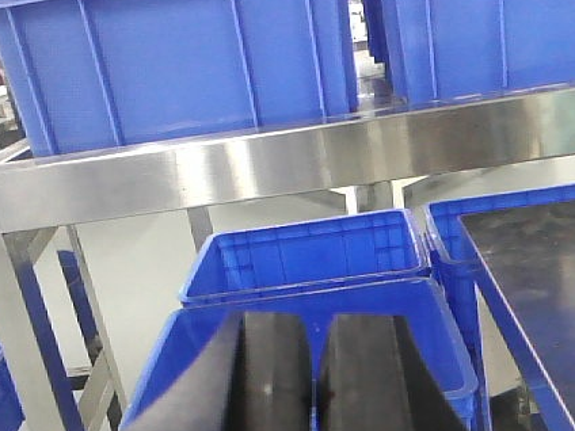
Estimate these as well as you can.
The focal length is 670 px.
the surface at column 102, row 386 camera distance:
1.40 m
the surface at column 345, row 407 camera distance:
0.09 m
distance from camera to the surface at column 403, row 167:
0.59 m
